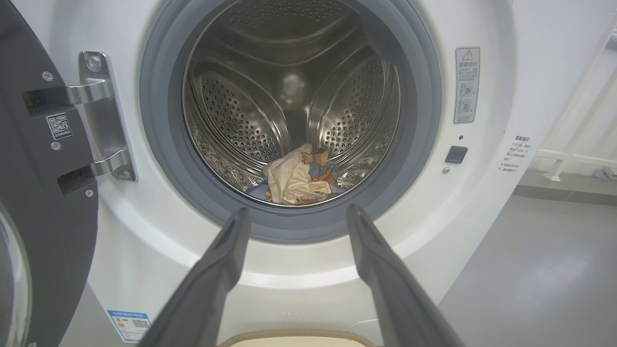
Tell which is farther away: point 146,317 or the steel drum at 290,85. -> steel drum at 290,85
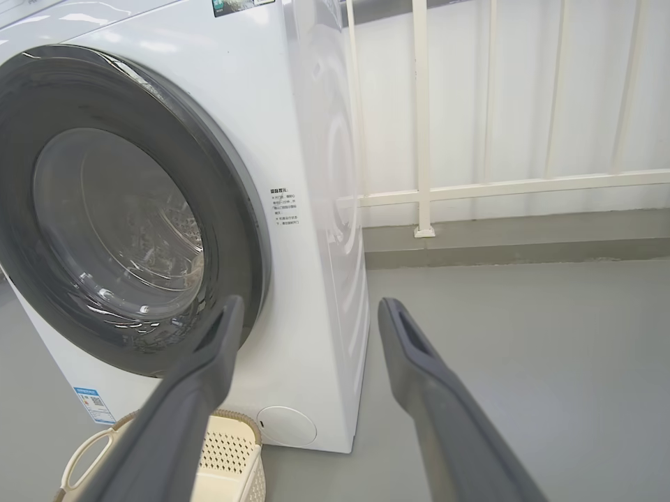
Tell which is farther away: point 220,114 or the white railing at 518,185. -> white railing at 518,185
